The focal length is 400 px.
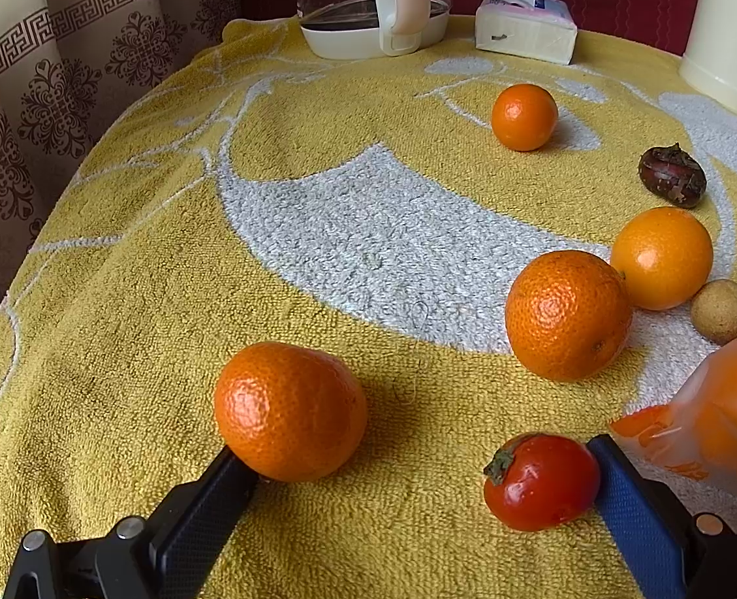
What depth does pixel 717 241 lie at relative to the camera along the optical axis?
0.146m

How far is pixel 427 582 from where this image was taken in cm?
8.1

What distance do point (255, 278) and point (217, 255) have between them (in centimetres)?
2.8

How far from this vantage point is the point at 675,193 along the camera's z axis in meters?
0.155

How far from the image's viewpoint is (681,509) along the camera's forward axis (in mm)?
59

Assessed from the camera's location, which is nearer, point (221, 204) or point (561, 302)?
point (561, 302)

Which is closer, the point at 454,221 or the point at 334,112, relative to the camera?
the point at 454,221

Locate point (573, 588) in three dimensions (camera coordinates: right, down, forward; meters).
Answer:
(0.051, 0.074, 0.073)

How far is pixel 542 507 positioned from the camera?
0.077 m

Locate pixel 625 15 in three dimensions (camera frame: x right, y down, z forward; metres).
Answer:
(0.513, -0.629, 0.565)

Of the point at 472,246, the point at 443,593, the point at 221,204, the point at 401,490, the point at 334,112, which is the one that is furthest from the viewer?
the point at 334,112

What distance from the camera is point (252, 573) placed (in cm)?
8.7

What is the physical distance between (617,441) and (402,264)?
100mm

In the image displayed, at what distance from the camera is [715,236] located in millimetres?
147

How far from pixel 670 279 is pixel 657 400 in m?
0.042

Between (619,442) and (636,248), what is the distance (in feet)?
0.216

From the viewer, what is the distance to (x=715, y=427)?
0.219 ft

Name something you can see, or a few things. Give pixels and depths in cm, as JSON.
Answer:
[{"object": "tomato", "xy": [540, 482], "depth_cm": 7.8}]
